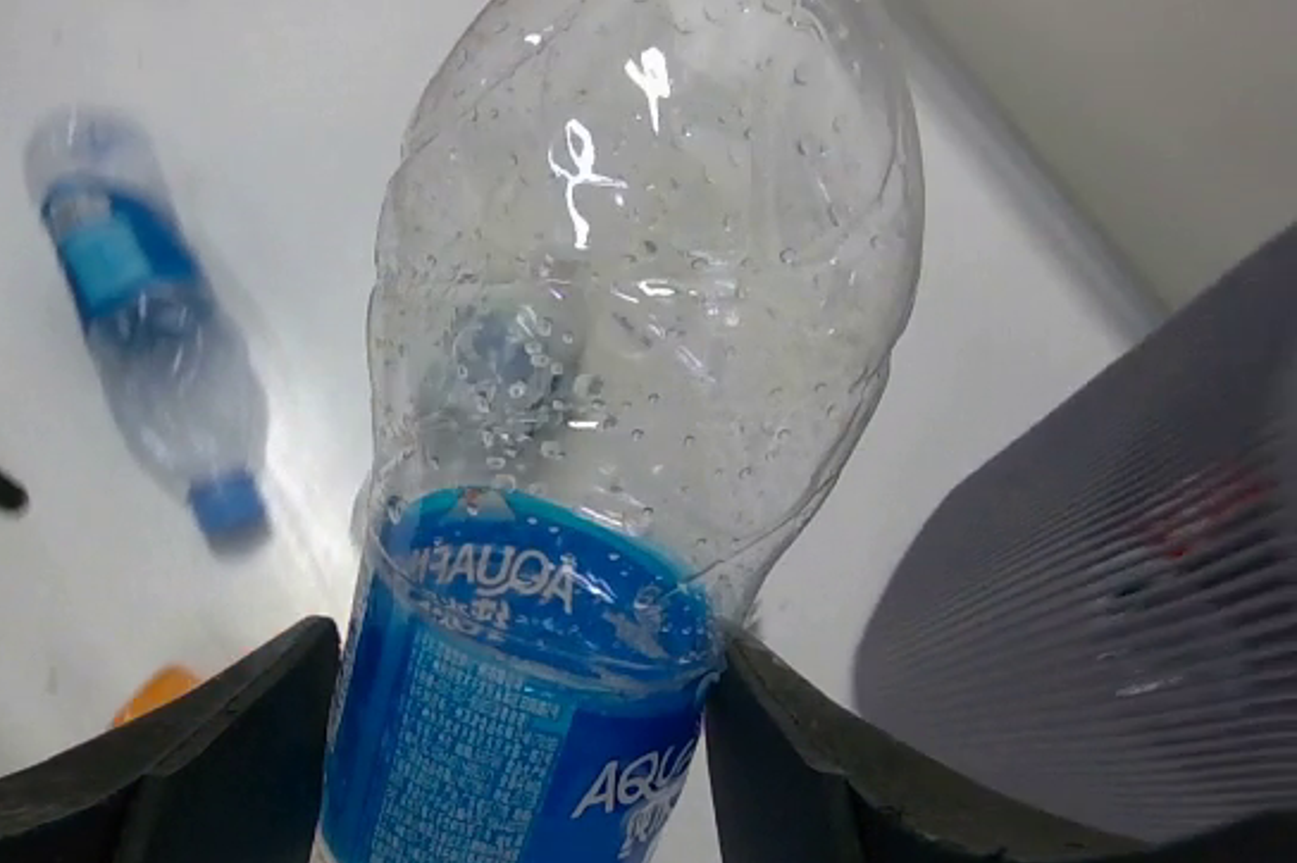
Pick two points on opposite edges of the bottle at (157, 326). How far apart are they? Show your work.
Physical span ≈ 6.3 cm
Edges: (91, 352), (215, 304)
Span in the image = √((215 − 91)² + (352 − 304)²) = 133 px
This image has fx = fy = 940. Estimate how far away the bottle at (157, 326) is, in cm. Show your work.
Depth = focal length × physical span / span in the image = 940 × 6.3 / 133 = 44.5 cm
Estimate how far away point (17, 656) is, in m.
0.430
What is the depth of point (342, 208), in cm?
52.7
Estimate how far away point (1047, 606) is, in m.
0.306
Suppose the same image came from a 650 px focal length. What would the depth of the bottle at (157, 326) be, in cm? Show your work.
Depth = focal length × physical span / span in the image = 650 × 6.3 / 133 = 30.8 cm
